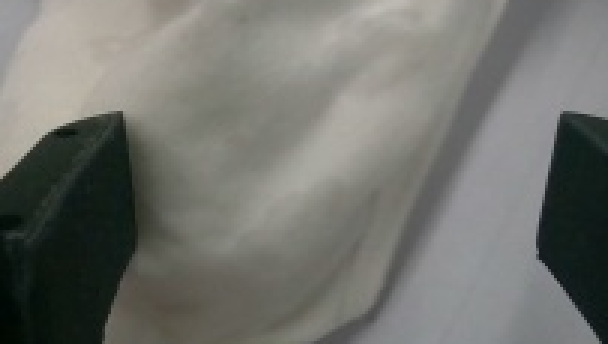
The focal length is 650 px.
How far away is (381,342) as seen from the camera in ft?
0.469

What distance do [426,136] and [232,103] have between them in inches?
1.68

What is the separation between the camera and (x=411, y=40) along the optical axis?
12.2cm

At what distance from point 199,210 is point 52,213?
1.31 inches

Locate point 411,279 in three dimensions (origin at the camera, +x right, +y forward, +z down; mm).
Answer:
(25, 150, 25)

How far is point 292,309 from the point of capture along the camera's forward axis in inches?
4.79

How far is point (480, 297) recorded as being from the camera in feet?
0.488

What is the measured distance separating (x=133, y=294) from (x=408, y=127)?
0.059m

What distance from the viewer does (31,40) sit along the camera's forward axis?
14.7cm

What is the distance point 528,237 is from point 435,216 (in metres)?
0.023

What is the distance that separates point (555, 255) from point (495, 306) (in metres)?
0.044

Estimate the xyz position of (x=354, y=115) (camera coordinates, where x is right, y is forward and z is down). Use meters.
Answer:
(0.009, 0.118, -0.010)

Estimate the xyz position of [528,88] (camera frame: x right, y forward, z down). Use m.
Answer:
(0.059, 0.174, -0.022)

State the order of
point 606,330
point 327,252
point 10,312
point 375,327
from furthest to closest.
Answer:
1. point 375,327
2. point 327,252
3. point 606,330
4. point 10,312

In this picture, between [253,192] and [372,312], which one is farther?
[372,312]

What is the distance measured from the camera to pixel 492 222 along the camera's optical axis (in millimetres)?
157

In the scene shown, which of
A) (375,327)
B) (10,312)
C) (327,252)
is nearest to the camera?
(10,312)

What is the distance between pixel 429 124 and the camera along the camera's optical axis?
0.422ft

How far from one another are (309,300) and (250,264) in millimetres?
20

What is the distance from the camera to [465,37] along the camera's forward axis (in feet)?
0.434

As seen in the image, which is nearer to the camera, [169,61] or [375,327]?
[169,61]

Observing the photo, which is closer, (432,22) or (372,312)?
(432,22)

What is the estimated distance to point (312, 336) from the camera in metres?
0.126
